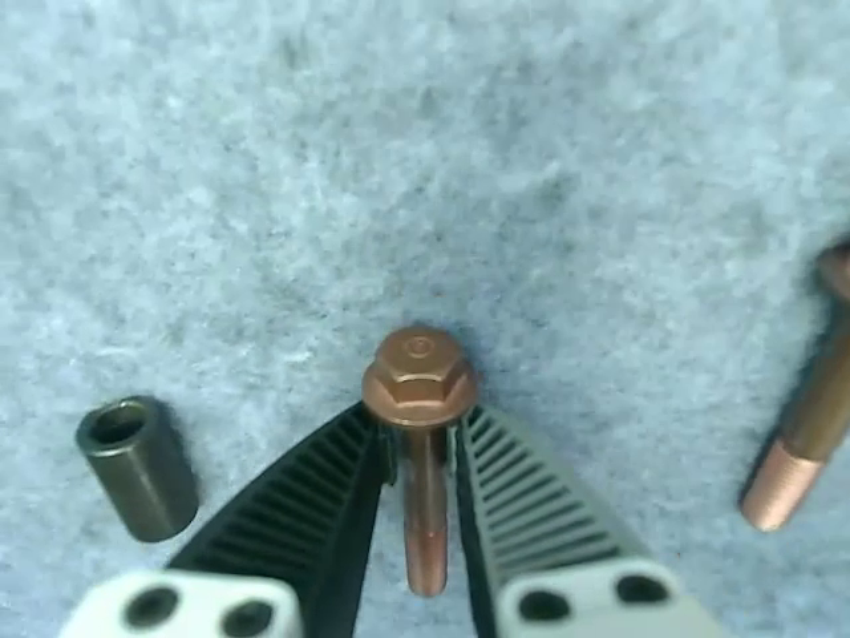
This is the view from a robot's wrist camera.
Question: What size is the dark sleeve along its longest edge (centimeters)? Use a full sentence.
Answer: The maximum extent of the dark sleeve is roughly 3.6 cm.

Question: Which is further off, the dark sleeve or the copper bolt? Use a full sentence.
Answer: Between the dark sleeve and the copper bolt, the object deeper in the scene is the dark sleeve.

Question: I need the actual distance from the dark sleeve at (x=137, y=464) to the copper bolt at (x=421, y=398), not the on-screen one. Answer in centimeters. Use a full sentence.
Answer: Measured in 3D, the distance from the dark sleeve to the copper bolt is 7.0 cm.

